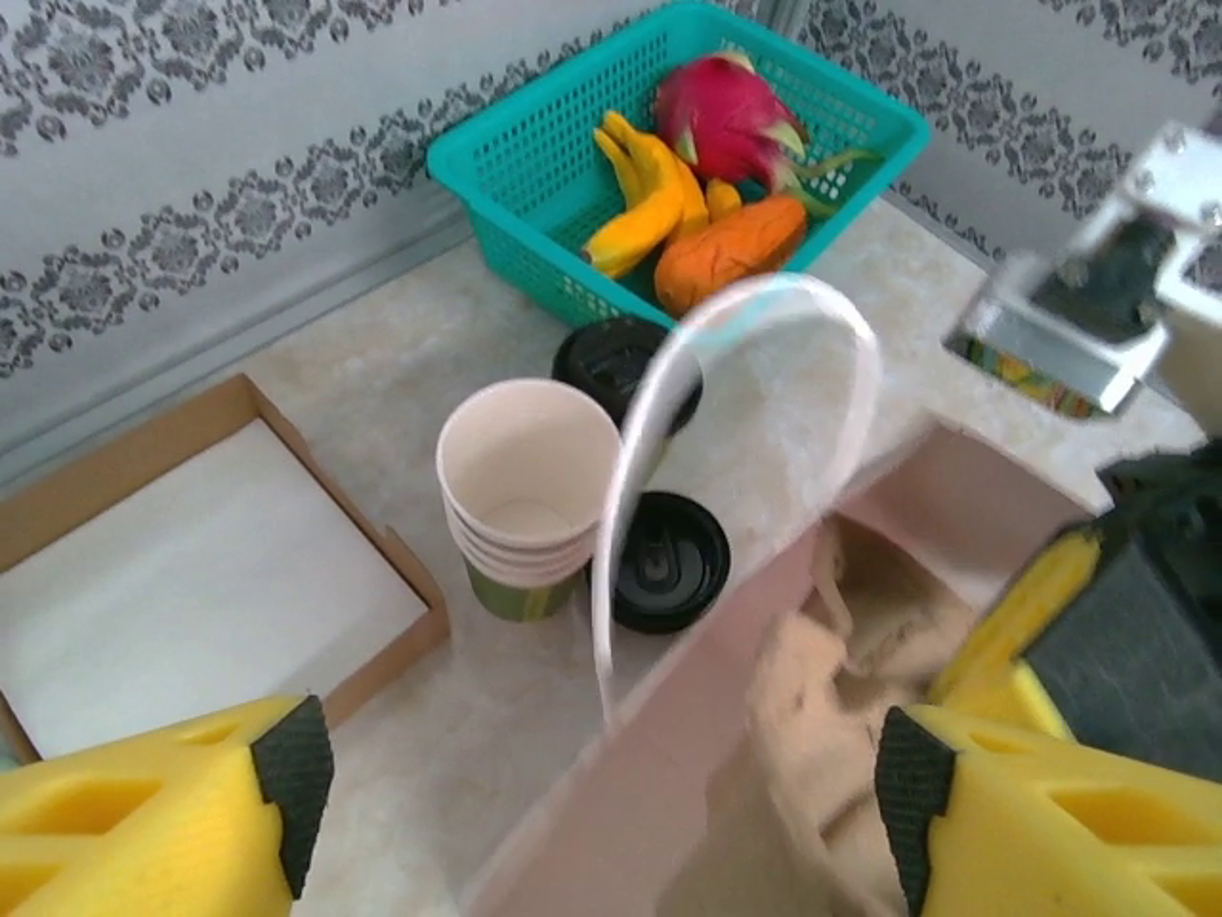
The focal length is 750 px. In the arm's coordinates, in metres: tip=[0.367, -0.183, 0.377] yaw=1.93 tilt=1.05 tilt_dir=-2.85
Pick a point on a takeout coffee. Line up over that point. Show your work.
Takeout coffee: at (627, 360)
Spot straight below the gripper: (512, 907)
Gap right in the picture: about 0.042 m
Gap up in the picture: about 0.267 m
Picture right, in the arm's axes = (cos(yaw), sin(yaw)) = (cos(1.93), sin(1.93)) = (-0.352, 0.936)
Picture up, in the arm's axes = (-sin(yaw), cos(yaw)) = (-0.936, -0.352)
Move = gap right * picture right + gap up * picture up = 0.042 * (-0.352, 0.936) + 0.267 * (-0.936, -0.352) = (-0.265, -0.055) m
New position = tip + move = (0.367, -0.183) + (-0.265, -0.055) = (0.102, -0.238) m
Distance to move = sqrt((-0.265)^2 + (-0.055)^2) = 0.271 m
Lined up before moving (within 0.02 m)? 0.271 >= 0.02, so no
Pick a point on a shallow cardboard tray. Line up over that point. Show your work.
Shallow cardboard tray: at (172, 574)
Spot straight below the gripper: (512, 907)
Gap right in the picture: about -0.218 m
Gap up in the picture: about 0.170 m
Picture right, in the arm's axes = (cos(yaw), sin(yaw)) = (cos(1.93), sin(1.93)) = (-0.352, 0.936)
Picture up, in the arm's axes = (-sin(yaw), cos(yaw)) = (-0.936, -0.352)
Move = gap right * picture right + gap up * picture up = -0.218 * (-0.352, 0.936) + 0.170 * (-0.936, -0.352) = (-0.082, -0.264) m
New position = tip + move = (0.367, -0.183) + (-0.082, -0.264) = (0.285, -0.447) m
Distance to move = sqrt((-0.082)^2 + (-0.264)^2) = 0.276 m
Lined up before moving (within 0.02 m)? 0.276 >= 0.02, so no
